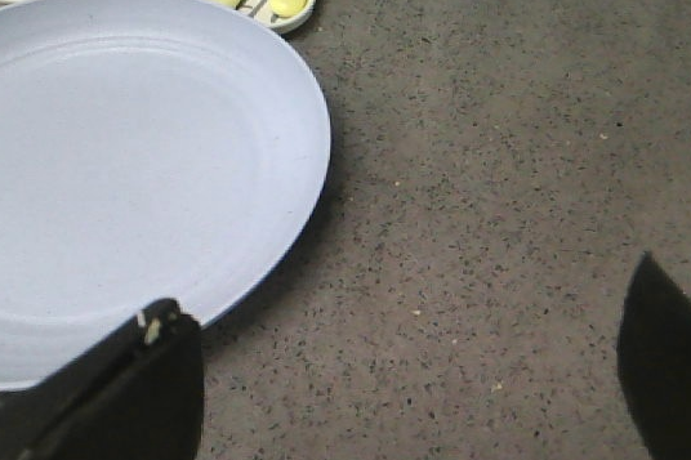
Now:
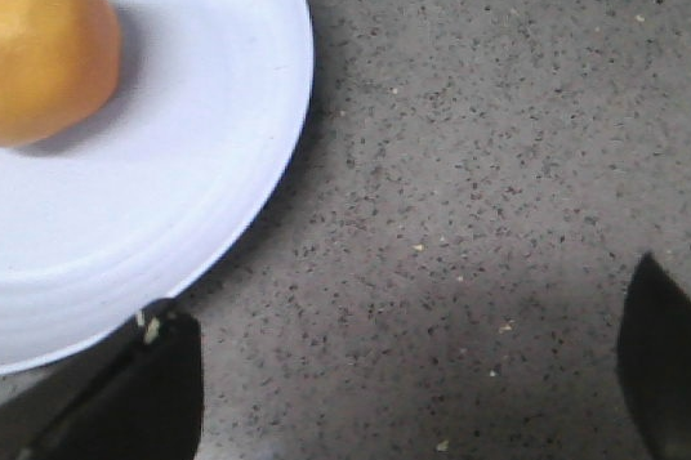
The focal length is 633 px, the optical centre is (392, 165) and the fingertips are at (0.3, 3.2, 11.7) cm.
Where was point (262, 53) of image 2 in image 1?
[285, 148]
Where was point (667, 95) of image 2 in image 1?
[631, 197]
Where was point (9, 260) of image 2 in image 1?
[48, 307]
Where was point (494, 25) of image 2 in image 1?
[481, 136]
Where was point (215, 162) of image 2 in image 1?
[239, 232]
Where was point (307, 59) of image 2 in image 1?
[325, 149]
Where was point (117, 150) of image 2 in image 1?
[155, 218]
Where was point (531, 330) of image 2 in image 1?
[521, 390]
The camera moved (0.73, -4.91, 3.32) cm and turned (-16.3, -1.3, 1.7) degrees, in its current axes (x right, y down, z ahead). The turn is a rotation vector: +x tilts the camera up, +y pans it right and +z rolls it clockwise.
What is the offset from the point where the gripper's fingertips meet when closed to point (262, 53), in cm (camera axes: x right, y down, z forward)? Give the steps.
Match in image 1: (285, 148)
Lens distortion: small
With the camera's turn undone = (285, 148) rotated by (16.3, 1.3, -1.7) degrees = (292, -35)
Shift in y = -35 - 53 = -88 px
Pixels from centre = -35 - 165 = -200 px
Depth = (focal length * move down - pixels from centre * move ahead) / shift = (633 * (-4.91) - (-200) * 3.32) / (-88) = (-3108.03 - (-664)) / (-88) = -2444.03 / (-88) = 27.8 cm
Right of the camera = (x - centre x) * depth / focal length = (262 - 392) * 27.8 / 633 = -5.7 cm
Down from the camera = (y - centre y) * depth / focal length = (53 - 165) * 27.8 / 633 = -4.9 cm
Offset = (right, down, depth) - fingertips = (-5.7, -4.9, 27.8) - (0.3, 3.2, 11.7) = (-6.0, -8.1, 16.1) cm
Between the fingers? no
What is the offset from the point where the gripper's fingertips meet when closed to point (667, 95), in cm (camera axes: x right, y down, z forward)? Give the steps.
Match in image 1: (631, 197)
Lens distortion: small
With the camera's turn undone = (631, 197) rotated by (16.3, 1.3, -1.7) degrees = (653, 6)
Shift in y = 6 - 95 = -89 px
Pixels from centre = 6 - 165 = -159 px
Depth = (focal length * move down - pixels from centre * move ahead) / shift = (633 * (-4.91) - (-159) * 3.32) / (-89) = (-3108.03 - (-527.88)) / (-89) = -2580.15 / (-89) = 29.0 cm
Right of the camera: about 12.4 cm
Down from the camera: about -3.2 cm
Offset = (right, down, depth) - fingertips = (12.4, -3.2, 29.0) - (0.3, 3.2, 11.7) = (12.1, -6.4, 17.3) cm
Between the fingers? no
